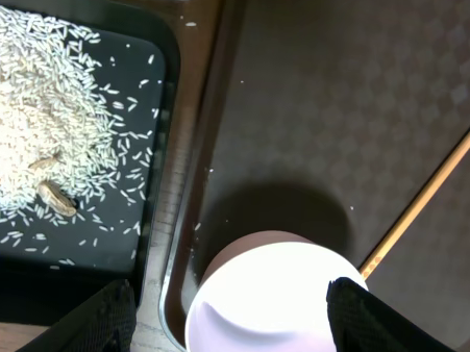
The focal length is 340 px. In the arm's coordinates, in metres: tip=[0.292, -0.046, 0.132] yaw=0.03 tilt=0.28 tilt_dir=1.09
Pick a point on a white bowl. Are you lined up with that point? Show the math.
White bowl: at (257, 318)
Spot straight below the gripper: (199, 183)
Gap right in the image ≈ 0.044 m
Gap up in the image ≈ -0.107 m
Image right, in the arm's axes = (cos(yaw), sin(yaw)) = (cos(0.03), sin(0.03)) = (1.000, 0.030)
Image up, in the arm's axes = (-sin(yaw), cos(yaw)) = (-0.030, 1.000)
Move = gap right × image right + gap up × image up = 0.044 × (1.000, 0.030) + (-0.107) × (-0.030, 1.000) = (0.047, -0.106) m
Goal = tip + move = (0.292, -0.046) + (0.047, -0.106) = (0.339, -0.152) m
Length of the move = √(0.047² + (-0.106)²) = 0.116 m
Lined up (within 0.02 m)? 0.116 ≥ 0.02, so no
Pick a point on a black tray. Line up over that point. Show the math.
Black tray: at (7, 290)
Spot straight below the gripper: (199, 183)
Gap right in the image ≈ -0.124 m
Gap up in the image ≈ -0.065 m
Image right, in the arm's axes = (cos(yaw), sin(yaw)) = (cos(0.03), sin(0.03)) = (1.000, 0.030)
Image up, in the arm's axes = (-sin(yaw), cos(yaw)) = (-0.030, 1.000)
Move = gap right × image right + gap up × image up = -0.124 × (1.000, 0.030) + (-0.065) × (-0.030, 1.000) = (-0.122, -0.069) m
Goal = tip + move = (0.292, -0.046) + (-0.122, -0.069) = (0.170, -0.115) m
Length of the move = √((-0.122)² + (-0.069)²) = 0.140 m
Already lined up (within 0.02 m)? 0.140 ≥ 0.02, so no
